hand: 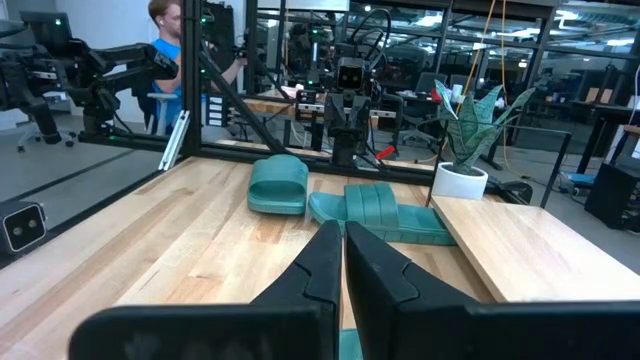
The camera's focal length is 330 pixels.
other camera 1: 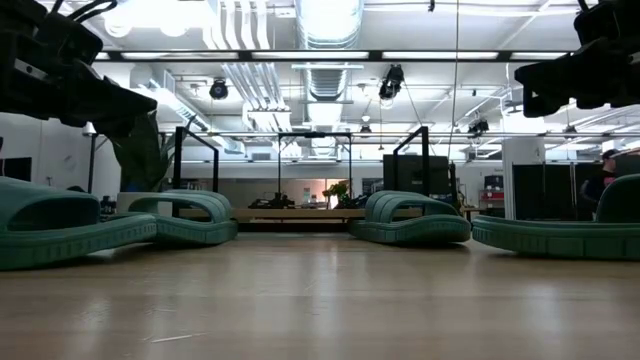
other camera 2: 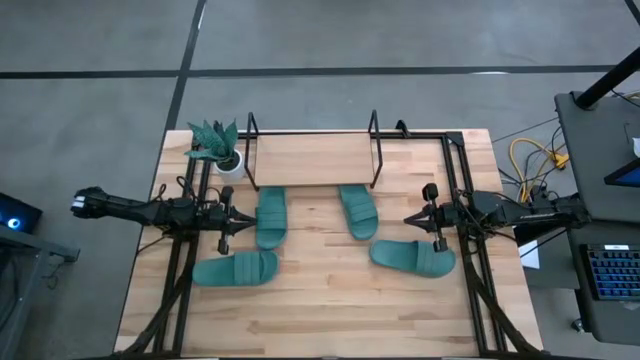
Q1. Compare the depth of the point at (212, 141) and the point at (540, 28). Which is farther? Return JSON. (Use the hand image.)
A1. {"result": "point at (540, 28)"}

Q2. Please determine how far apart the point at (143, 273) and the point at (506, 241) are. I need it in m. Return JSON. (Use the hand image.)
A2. {"result_m": 0.454}

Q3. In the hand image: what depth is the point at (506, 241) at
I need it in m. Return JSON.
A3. {"result_m": 0.437}

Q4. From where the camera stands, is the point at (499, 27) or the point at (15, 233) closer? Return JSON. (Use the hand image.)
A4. {"result": "point at (15, 233)"}

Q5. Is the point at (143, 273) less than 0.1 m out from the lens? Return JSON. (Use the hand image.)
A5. {"result": false}

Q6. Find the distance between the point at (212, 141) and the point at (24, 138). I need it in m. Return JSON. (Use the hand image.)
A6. {"result_m": 3.998}

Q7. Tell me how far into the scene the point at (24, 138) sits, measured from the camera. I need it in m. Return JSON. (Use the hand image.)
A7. {"result_m": 3.531}

